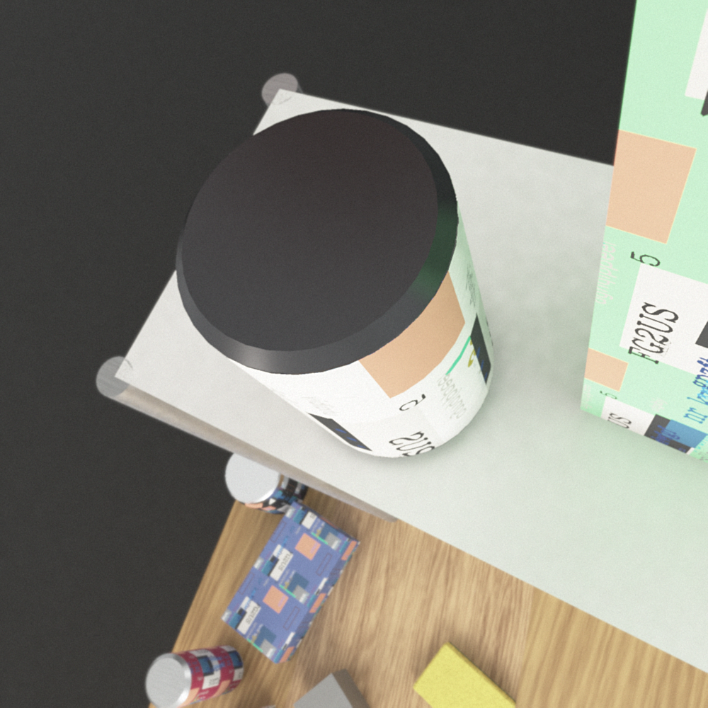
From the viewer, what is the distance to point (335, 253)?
154 millimetres

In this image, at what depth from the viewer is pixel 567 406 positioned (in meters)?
0.236

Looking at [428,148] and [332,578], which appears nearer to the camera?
[428,148]

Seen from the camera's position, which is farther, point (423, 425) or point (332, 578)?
point (332, 578)

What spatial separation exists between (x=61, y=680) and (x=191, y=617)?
3.178 feet

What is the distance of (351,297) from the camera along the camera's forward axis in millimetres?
149

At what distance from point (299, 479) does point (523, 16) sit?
1.747m

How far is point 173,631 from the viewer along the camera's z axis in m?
1.510

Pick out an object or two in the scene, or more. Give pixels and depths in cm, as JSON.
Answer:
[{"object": "jar", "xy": [262, 486], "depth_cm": 75.8}]

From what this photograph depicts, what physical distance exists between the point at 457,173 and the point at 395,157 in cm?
13.1

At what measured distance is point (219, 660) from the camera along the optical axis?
0.738m

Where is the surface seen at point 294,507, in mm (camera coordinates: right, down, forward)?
(-71, 185, 790)

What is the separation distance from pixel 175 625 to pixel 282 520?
0.902 m

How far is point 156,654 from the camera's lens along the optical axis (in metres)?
1.504

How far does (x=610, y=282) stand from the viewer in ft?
0.449

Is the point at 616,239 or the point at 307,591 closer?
the point at 616,239

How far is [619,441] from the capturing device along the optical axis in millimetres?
227

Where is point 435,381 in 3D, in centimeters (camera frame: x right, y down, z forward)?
(2.3, 0.8, 18.5)
